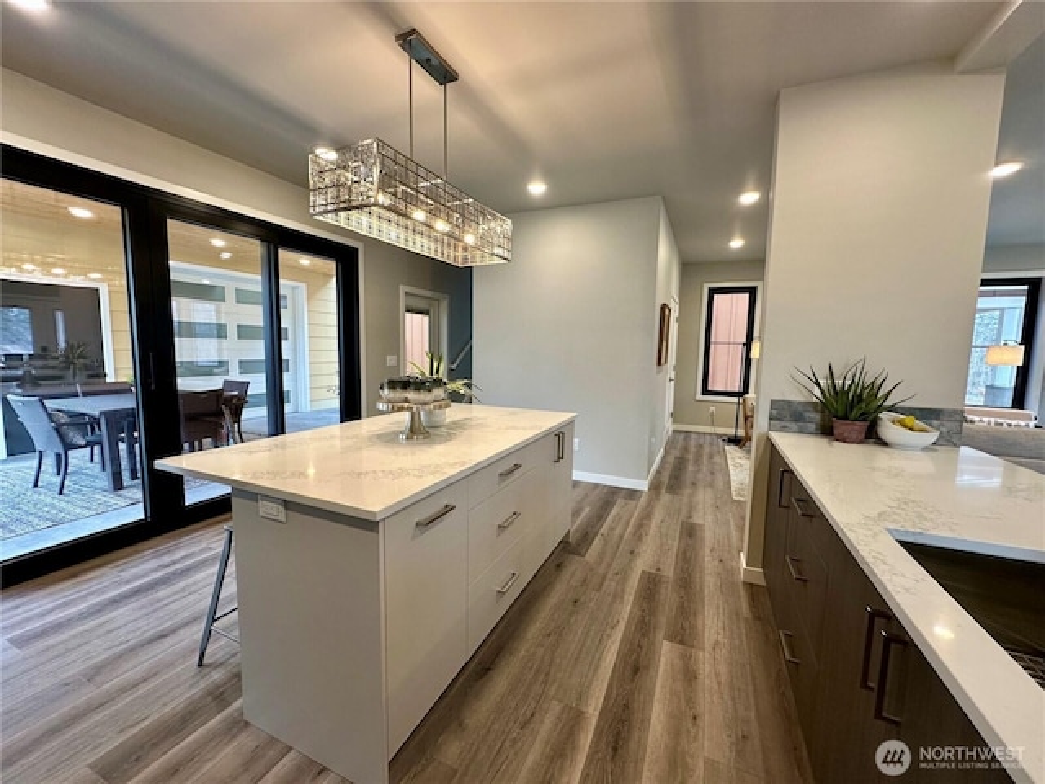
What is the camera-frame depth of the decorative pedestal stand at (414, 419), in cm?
197.6
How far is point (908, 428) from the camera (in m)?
1.929
